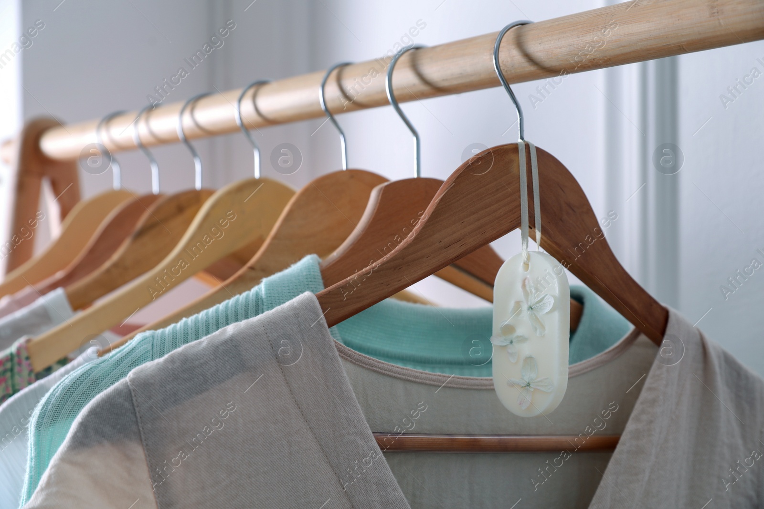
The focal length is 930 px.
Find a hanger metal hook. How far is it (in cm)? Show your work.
Location: (401, 111)
Endpoints: (395, 55), (418, 177)
Span in pixels = √((418 - 395)² + (177 - 55)²) = 124 px
Real span ≈ 12.1 cm
Distance from the camera = focal length · real span / span in pixels = 930 · 12.1 / 124 = 90.8 cm
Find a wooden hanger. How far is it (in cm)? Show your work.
Location: (484, 223)
Endpoints: (323, 314), (594, 217)
Span in pixels = √((594 - 323)² + (314 - 217)²) = 288 px
Real span ≈ 23.5 cm
Distance from the camera = focal length · real span / span in pixels = 930 · 23.5 / 288 = 75.9 cm
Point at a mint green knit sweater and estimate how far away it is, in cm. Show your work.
Location: (356, 333)
Endpoints: (44, 397), (617, 314)
Span in pixels = √((617 - 44)² + (397 - 314)²) = 579 px
Real span ≈ 53.3 cm
Distance from the camera = focal length · real span / span in pixels = 930 · 53.3 / 579 = 85.6 cm
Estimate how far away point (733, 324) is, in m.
1.086
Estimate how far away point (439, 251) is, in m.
0.741
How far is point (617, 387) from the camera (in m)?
0.891
